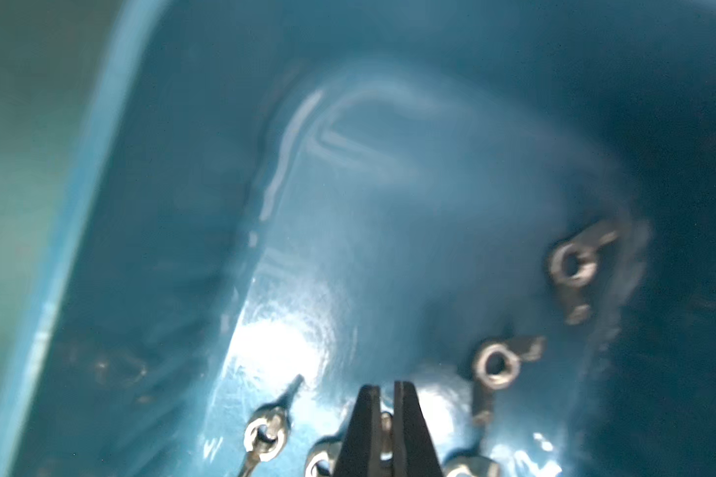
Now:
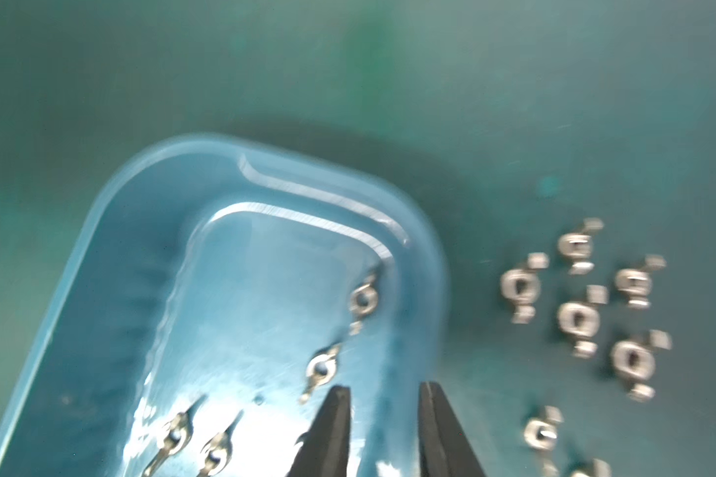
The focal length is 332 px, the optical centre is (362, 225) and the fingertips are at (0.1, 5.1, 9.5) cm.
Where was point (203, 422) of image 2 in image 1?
[307, 419]
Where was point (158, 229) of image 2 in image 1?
[245, 100]
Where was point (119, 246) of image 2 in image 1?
[182, 122]
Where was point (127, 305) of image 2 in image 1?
[192, 237]
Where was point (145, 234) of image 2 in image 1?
[223, 103]
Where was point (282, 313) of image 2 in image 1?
[436, 268]
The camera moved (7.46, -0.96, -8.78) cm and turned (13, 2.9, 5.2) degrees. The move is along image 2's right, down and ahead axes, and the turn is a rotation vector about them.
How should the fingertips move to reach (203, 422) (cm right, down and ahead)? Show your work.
Match in image 1: (307, 419)
Lens distortion: small
Without the rotation = (307, 419) rotated by (-13, -2.9, -5.2) degrees = (303, 547)
Parallax in y = 547 - 422 = 125 px
Pixels from centre = 547 - 225 = 322 px
Depth = (focal length * move down - pixels from centre * move ahead) / parallax = (332 * (-0.96) - 322 * (-8.78)) / 125 = (-318.72 - (-2827.16)) / 125 = 2508.44 / 125 = 20.1 cm
Right of the camera ≈ -9.6 cm
Down from the camera ≈ 11.2 cm
From the fingertips = (right, down, depth) - fingertips = (-9.6, 11.2, 20.1) - (0.1, 5.1, 9.5) = (-9.7, 6.1, 10.6) cm
Between the fingers? no
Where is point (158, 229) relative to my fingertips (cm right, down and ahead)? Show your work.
Match in image 1: (245, 100)
Lens distortion: small
Without the rotation = (245, 100) rotated by (-13, -2.9, -5.2) degrees = (225, 190)
Parallax in x = 225 - 158 = 67 px
Pixels from centre = 225 - 362 = -137 px
Depth = (focal length * move right - pixels from centre * move ahead) / parallax = (332 * 7.46 - (-137) * (-8.78)) / 67 = (2476.72 - 1202.86) / 67 = 1273.86 / 67 = 19.0 cm
Right of the camera = (x - centre x) * depth / focal length = (158 - 362) * 19.0 / 332 = -11.7 cm
Down from the camera = (y - centre y) * depth / focal length = (229 - 225) * 19.0 / 332 = 0.2 cm
From the fingertips = (right, down, depth) - fingertips = (-11.7, 0.2, 19.0) - (0.1, 5.1, 9.5) = (-11.8, -4.9, 9.5) cm
Between the fingers? no
